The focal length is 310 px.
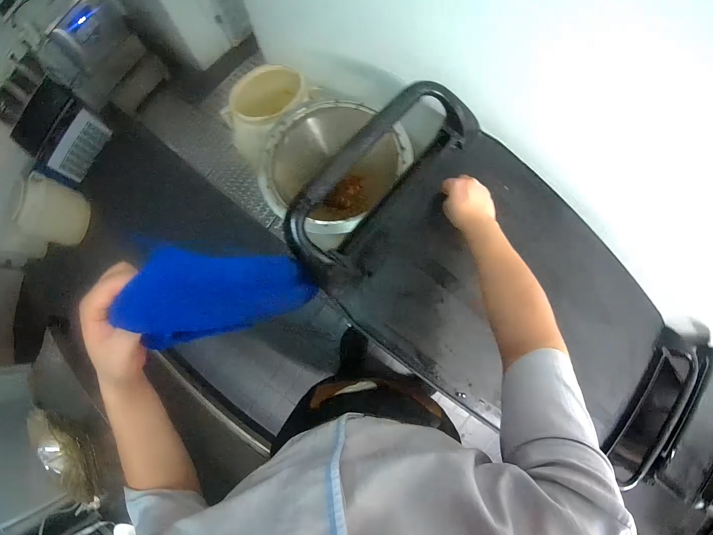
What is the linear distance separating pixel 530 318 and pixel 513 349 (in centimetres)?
4.6

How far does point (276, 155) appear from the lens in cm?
76.1

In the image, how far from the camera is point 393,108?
0.508m

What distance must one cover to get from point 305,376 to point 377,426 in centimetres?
112.3

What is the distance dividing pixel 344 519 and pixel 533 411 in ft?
0.653

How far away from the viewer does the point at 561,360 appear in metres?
0.281

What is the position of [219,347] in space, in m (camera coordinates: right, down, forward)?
(-0.639, 0.370, 1.315)

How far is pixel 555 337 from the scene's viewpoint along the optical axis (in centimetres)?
32.2

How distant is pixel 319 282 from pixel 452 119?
1.412 feet

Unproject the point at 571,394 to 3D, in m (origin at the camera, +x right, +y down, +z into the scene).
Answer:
(0.214, 0.133, 0.242)

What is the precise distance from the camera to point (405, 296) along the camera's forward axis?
58.0 cm

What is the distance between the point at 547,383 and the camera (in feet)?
0.852

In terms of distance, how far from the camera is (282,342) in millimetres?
1312

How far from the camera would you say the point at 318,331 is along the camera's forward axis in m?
1.372

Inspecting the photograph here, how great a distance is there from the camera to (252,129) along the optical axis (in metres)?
0.846

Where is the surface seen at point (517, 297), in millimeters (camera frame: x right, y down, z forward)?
(204, 40, 360)

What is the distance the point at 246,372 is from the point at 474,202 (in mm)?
1283
